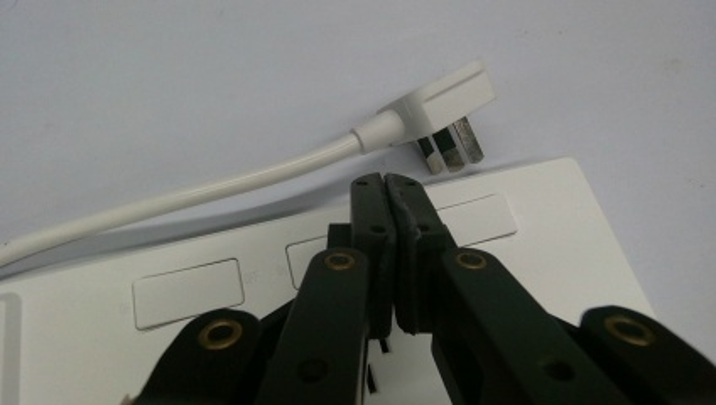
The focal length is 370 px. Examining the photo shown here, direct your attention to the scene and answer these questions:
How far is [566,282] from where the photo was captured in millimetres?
115

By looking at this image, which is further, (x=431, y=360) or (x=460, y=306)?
(x=431, y=360)

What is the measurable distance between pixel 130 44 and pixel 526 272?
18.5cm

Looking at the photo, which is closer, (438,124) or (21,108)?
(438,124)

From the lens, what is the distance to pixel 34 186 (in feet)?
0.45

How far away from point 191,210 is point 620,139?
18.9 centimetres

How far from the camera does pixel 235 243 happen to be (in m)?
0.11

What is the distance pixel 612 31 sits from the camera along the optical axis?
0.620 ft

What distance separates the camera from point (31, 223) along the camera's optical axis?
0.432 feet

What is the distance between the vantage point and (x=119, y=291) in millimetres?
103

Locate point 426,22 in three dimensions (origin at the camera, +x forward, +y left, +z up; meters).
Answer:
(0.179, -0.033, 0.088)

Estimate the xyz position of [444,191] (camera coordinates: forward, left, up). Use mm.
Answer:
(122, -29, 4)

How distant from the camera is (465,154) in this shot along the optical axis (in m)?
0.14

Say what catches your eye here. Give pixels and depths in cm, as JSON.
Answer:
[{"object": "power strip", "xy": [547, 245], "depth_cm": 11.8}, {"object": "plug", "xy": [439, 105], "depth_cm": 12.4}]

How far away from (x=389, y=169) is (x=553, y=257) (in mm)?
68

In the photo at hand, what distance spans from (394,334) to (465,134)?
0.263 feet

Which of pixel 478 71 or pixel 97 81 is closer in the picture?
pixel 478 71

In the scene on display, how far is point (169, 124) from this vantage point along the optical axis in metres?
0.15
